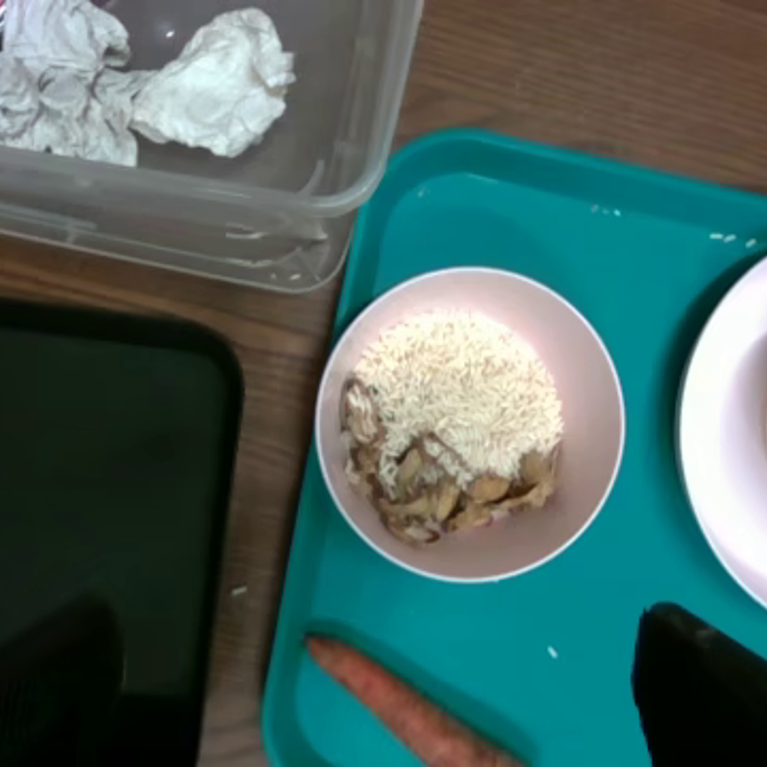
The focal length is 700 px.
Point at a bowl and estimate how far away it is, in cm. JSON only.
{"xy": [503, 550], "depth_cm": 27.7}
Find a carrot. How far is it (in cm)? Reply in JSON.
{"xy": [401, 712], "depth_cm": 28.7}
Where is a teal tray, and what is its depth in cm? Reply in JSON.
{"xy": [584, 222], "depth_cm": 32.0}
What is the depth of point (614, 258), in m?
0.321
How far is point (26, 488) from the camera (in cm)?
28.9
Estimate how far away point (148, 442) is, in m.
0.295
